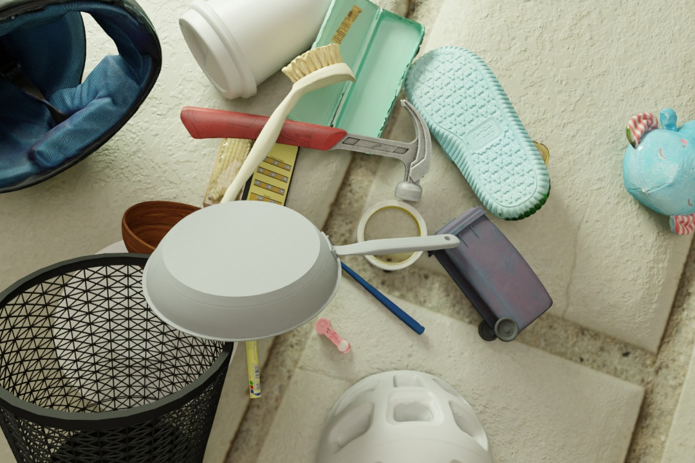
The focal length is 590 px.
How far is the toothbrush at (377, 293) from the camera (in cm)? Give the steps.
Opposite edges: (340, 263), (423, 333)
Real span across the view: about 14.3 cm
Span in pixels = sqrt((423 - 340)^2 + (333 - 263)^2) = 109 px
Depth = focal length * real span / span in pixels = 590 * 14.3 / 109 = 77.4 cm
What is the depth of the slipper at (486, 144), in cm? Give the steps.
Opposite edges: (426, 53), (537, 210)
Real span across the view: about 25.4 cm
Span in pixels = sqrt((537 - 426)^2 + (210 - 53)^2) = 192 px
Depth = focal length * real span / span in pixels = 590 * 25.4 / 192 = 78.1 cm
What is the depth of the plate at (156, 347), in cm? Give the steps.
Opposite edges: (54, 345), (221, 345)
Real span across the view: about 20.9 cm
Span in pixels = 221 - 54 = 167 px
Depth = focal length * real span / span in pixels = 590 * 20.9 / 167 = 73.8 cm
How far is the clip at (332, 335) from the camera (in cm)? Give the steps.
Opposite edges: (317, 319), (347, 352)
Real span across the view: about 5.8 cm
Span in pixels = sqrt((347 - 317)^2 + (352 - 319)^2) = 45 px
Depth = focal length * real span / span in pixels = 590 * 5.8 / 45 = 76.0 cm
